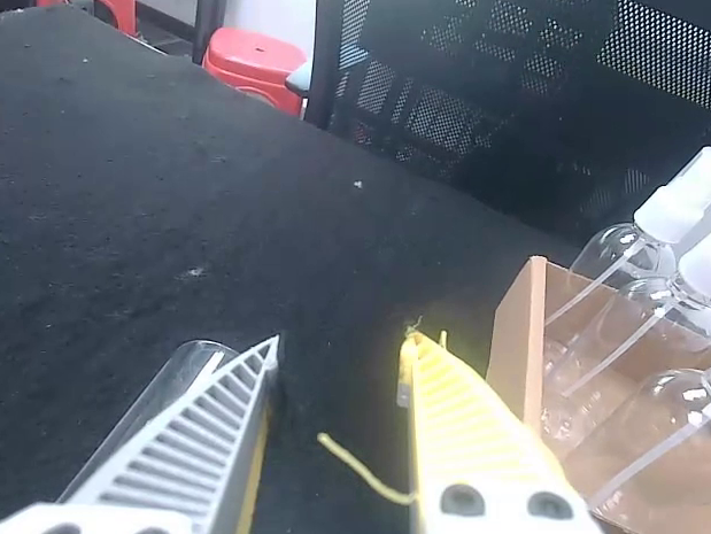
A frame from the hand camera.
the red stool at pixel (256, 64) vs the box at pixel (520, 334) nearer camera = box
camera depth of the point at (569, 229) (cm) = 58
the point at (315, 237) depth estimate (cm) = 32
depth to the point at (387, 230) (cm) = 35
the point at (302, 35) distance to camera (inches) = 56
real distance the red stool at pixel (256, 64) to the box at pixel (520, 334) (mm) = 902
